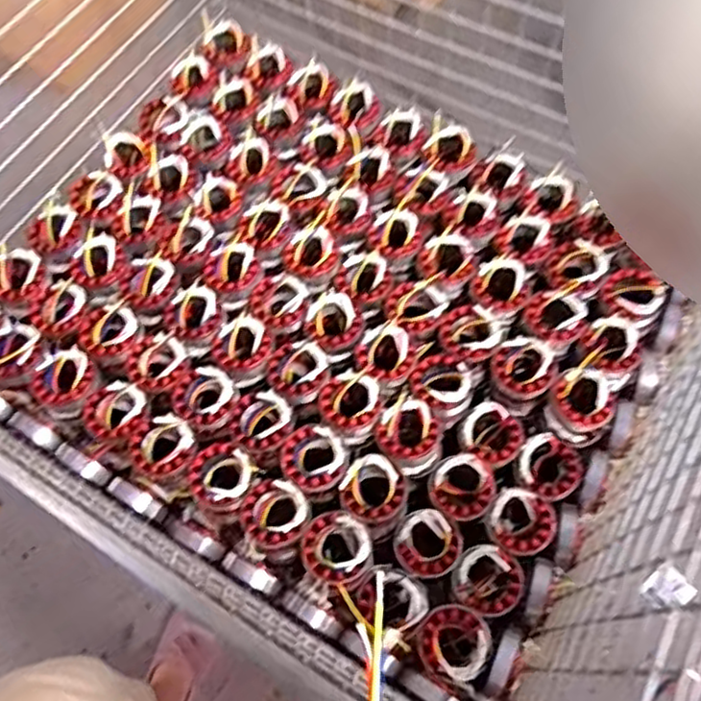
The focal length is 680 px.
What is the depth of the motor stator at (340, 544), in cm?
87.5
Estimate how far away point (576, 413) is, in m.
0.94
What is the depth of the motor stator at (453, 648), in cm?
85.8
